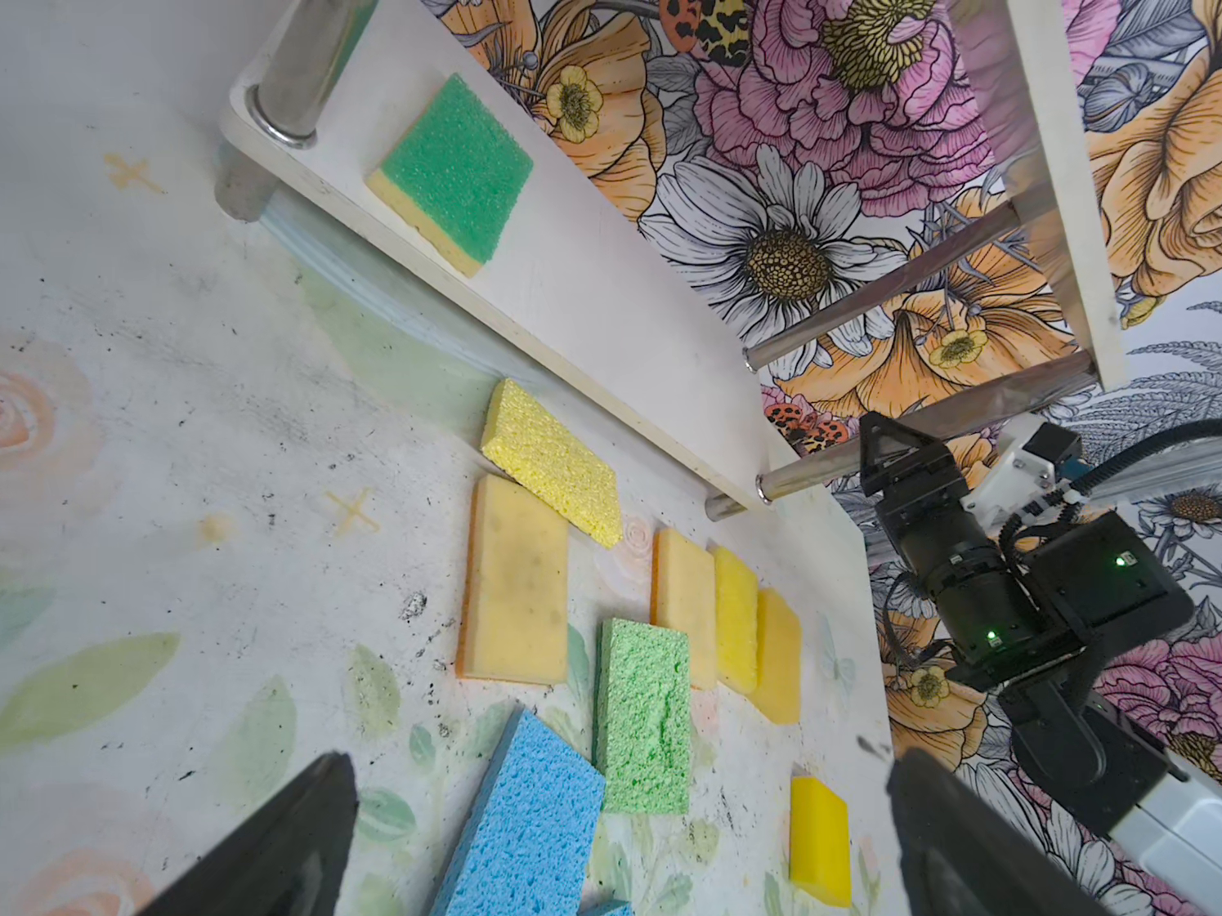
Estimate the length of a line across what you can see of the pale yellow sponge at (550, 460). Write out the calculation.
True span ≈ 12.3 cm
Endpoints: (489, 410), (621, 520)
Span in pixels = √((621 - 489)² + (520 - 410)²) = 172 px
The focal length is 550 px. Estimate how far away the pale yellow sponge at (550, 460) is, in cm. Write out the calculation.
Distance from the camera = focal length × true span / span in pixels = 550 × 12.3 / 172 = 39.3 cm
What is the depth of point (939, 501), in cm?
41.9
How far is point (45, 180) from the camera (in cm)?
24.3
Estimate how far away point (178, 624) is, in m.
0.231
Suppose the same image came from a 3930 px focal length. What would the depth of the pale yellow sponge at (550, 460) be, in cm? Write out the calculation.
Distance from the camera = focal length × true span / span in pixels = 3930 × 12.3 / 172 = 281.0 cm
